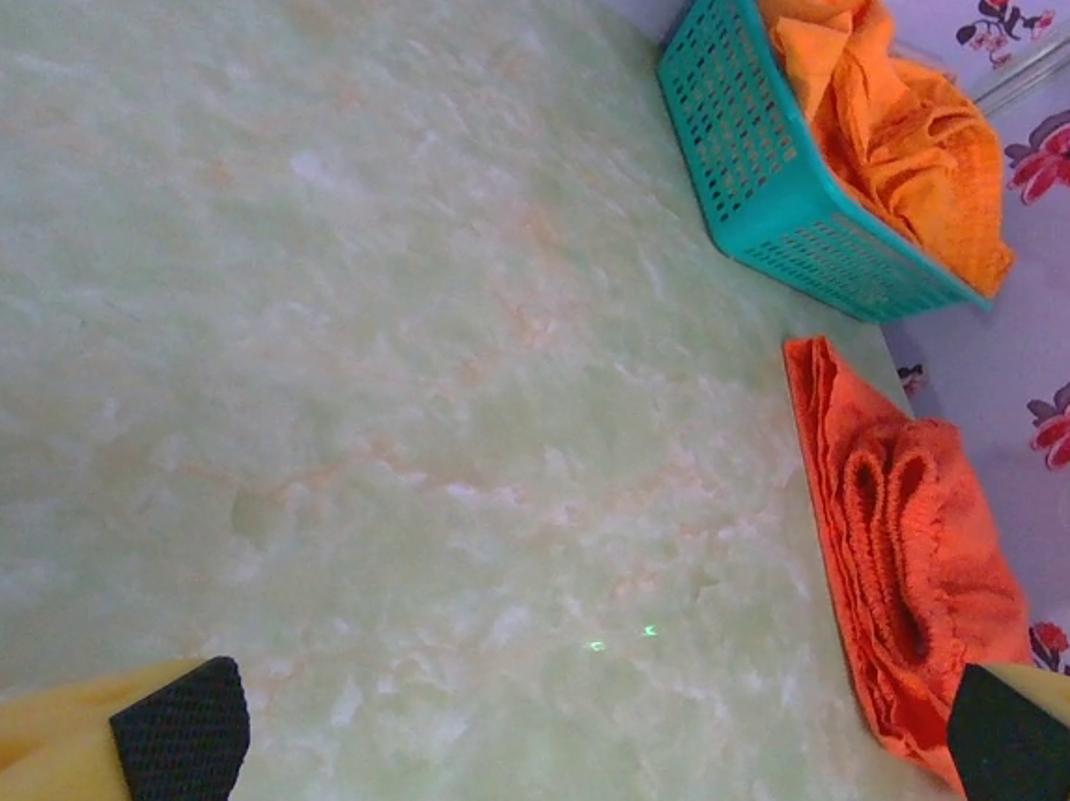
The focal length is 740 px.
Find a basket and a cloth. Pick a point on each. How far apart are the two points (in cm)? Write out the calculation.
Basket: at (779, 213), depth ≈ 50.6 cm
Cloth: at (908, 144), depth ≈ 60.4 cm
Offset across the image ≈ 15.9 cm
Depth offset = 60.4 - 50.6 = 9.8 cm
Distance = √(offset across the image² + depth offset²) = √(15.9² + 9.8²) = 18.7 cm
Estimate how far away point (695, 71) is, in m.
0.570
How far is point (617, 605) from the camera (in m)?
0.328
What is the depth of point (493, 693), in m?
0.265
